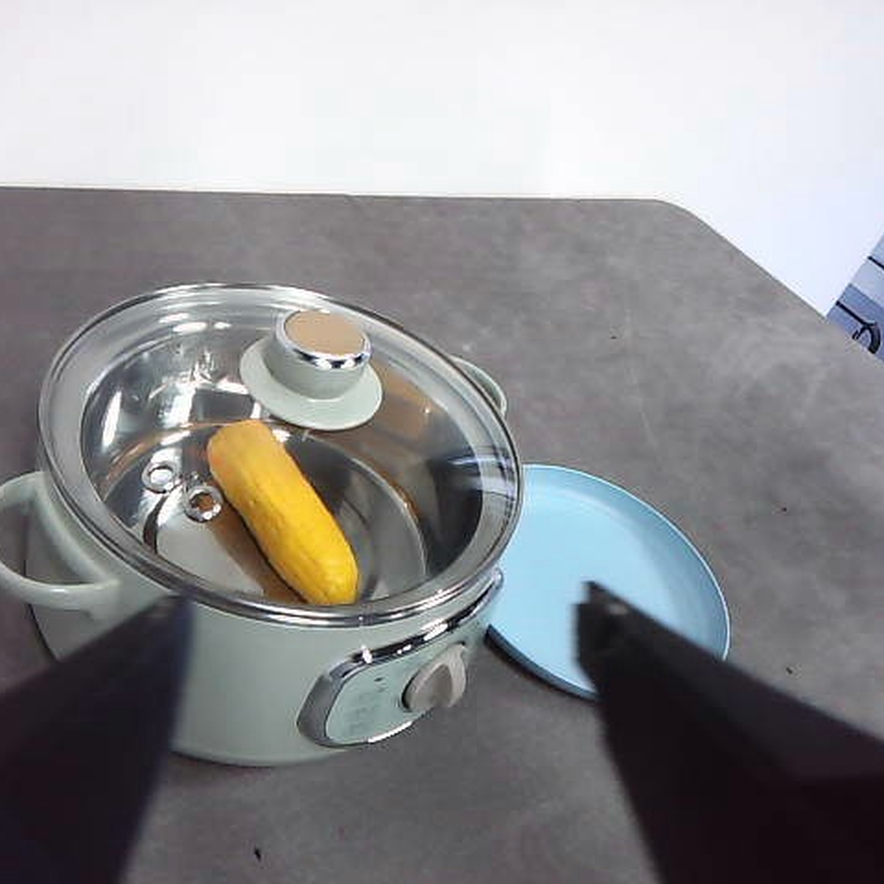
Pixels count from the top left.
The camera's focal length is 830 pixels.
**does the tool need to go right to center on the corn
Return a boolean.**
False

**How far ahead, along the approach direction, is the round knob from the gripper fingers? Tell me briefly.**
Close to 255 mm.

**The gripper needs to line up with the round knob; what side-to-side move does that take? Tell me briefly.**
For the round knob: 34 mm left.

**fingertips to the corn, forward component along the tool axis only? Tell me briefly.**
It's 299 mm.

